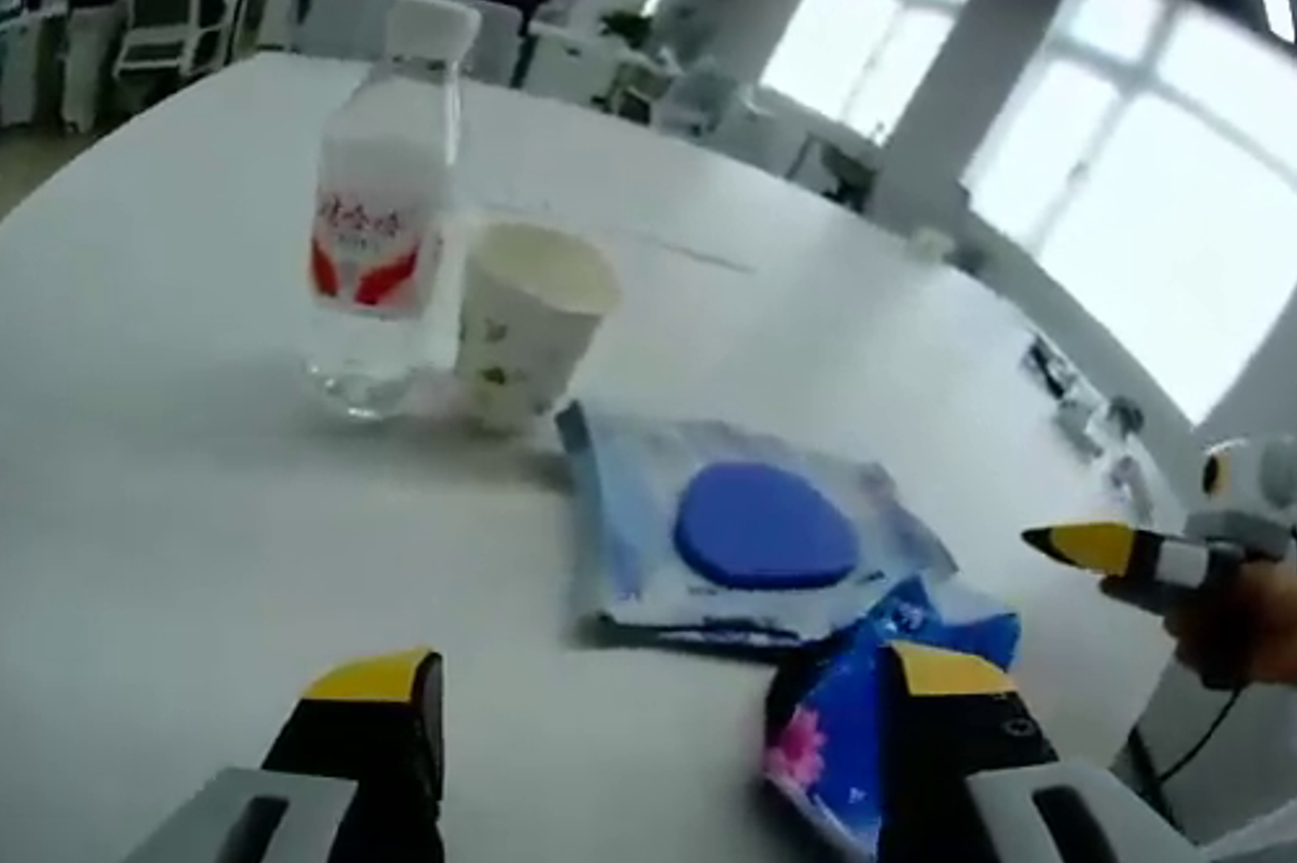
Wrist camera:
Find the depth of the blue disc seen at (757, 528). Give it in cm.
26.2 centimeters
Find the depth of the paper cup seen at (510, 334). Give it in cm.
21.7 centimeters
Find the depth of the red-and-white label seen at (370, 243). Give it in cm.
17.1 centimeters
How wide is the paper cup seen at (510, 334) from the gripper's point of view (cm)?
5.8 centimeters
